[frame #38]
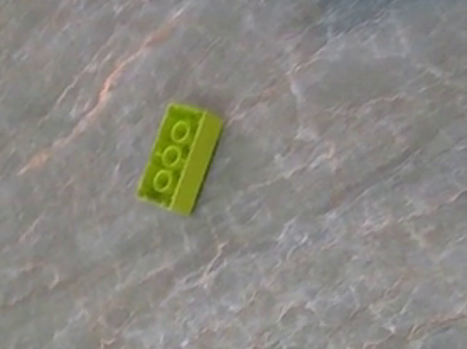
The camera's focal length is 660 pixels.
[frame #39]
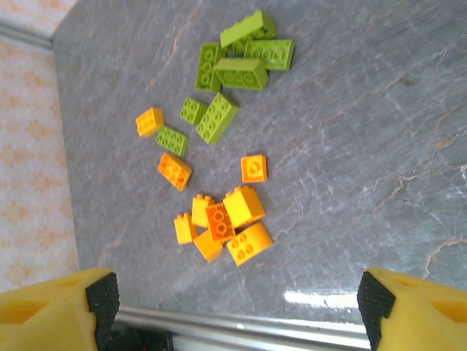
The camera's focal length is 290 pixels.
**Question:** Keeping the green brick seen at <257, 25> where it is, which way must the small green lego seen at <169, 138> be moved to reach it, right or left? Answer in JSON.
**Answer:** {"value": "right"}

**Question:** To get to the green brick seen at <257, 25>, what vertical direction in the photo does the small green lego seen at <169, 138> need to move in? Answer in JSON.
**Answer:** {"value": "up"}

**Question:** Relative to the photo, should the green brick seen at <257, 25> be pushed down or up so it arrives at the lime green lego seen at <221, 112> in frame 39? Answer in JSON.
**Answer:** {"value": "down"}

